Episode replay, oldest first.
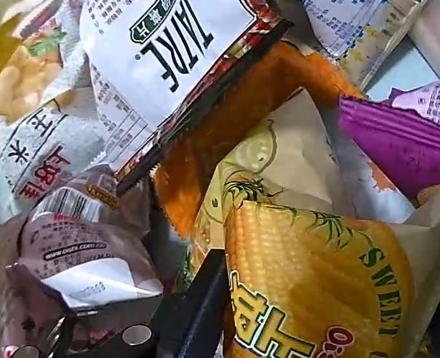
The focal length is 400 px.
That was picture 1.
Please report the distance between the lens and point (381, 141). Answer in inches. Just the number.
4.8
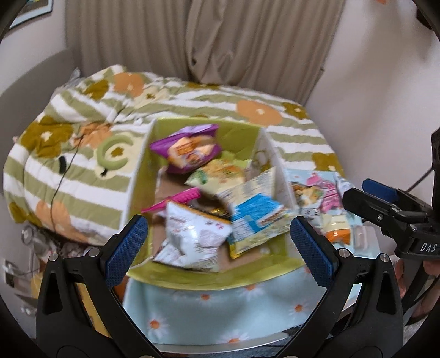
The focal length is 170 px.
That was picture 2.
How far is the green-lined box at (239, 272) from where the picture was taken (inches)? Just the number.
9.2
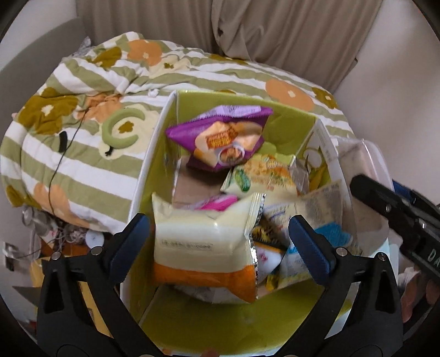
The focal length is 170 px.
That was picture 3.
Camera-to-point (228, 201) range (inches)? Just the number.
7.6
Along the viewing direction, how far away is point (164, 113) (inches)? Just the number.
7.7
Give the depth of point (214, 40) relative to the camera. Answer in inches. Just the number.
37.3
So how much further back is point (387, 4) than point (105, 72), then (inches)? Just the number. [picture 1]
1.6
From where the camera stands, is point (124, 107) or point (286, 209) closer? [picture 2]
point (286, 209)
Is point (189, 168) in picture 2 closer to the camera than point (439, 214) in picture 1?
No
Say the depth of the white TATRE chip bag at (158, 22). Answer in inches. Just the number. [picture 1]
4.6
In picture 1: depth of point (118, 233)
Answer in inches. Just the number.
6.3
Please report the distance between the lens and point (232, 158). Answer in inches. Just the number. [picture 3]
8.7
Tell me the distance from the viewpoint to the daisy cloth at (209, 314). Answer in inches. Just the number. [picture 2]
8.7
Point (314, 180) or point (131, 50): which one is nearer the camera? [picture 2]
point (314, 180)
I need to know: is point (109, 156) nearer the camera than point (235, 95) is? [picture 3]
No
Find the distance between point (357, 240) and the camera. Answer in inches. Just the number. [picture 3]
5.0
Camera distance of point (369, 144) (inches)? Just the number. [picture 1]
4.9
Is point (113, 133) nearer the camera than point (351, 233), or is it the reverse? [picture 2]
point (351, 233)
